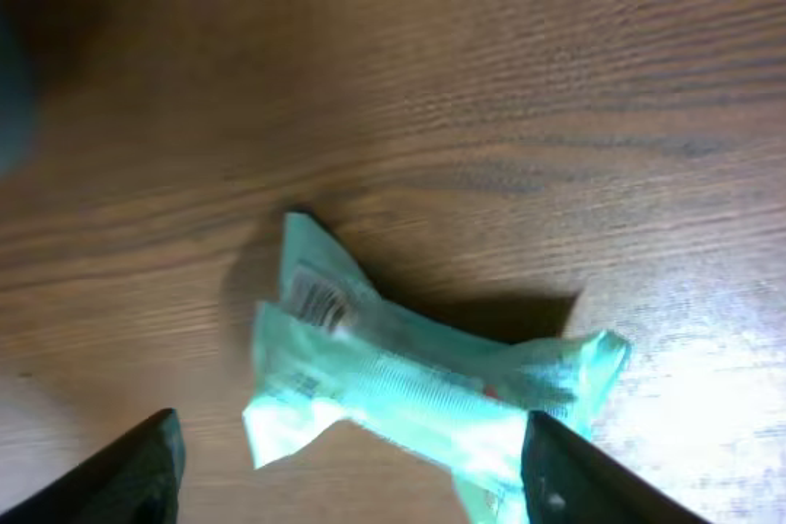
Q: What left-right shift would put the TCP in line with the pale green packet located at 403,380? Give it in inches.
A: right: 0.6 inches
